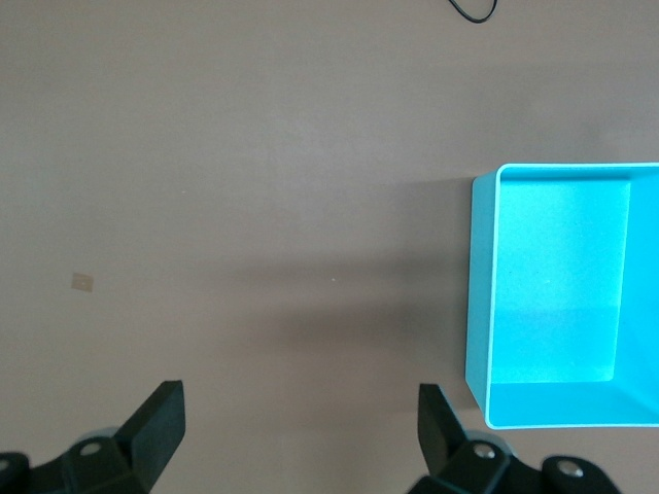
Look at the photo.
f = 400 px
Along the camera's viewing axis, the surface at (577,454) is 601 mm out.
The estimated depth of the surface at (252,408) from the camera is 587 mm.
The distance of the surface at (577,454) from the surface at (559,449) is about 29 mm.
